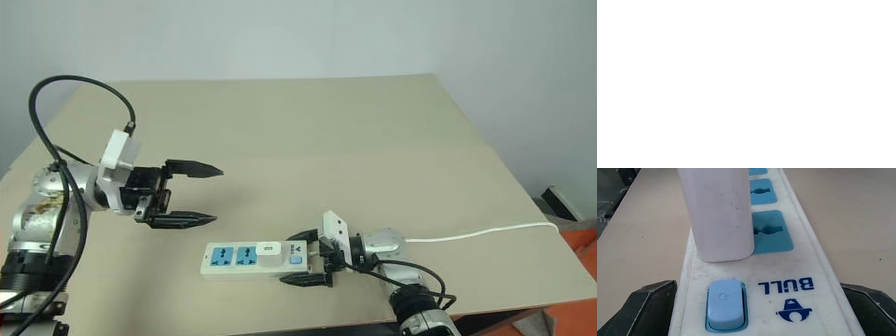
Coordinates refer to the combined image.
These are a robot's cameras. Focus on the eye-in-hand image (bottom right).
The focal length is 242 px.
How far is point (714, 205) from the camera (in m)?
0.078
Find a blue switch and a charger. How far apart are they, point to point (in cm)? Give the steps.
Blue switch: at (725, 305), depth ≈ 7.2 cm
Charger: at (713, 191), depth ≈ 7.5 cm
Offset in the image plane ≈ 3.5 cm
Depth offset = 7.5 - 7.2 = 0.3 cm
Total distance = √(offset in the image plane² + depth offset²) = √(3.5² + 0.3²) = 3.5 cm
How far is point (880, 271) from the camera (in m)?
0.131
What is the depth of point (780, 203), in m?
0.123
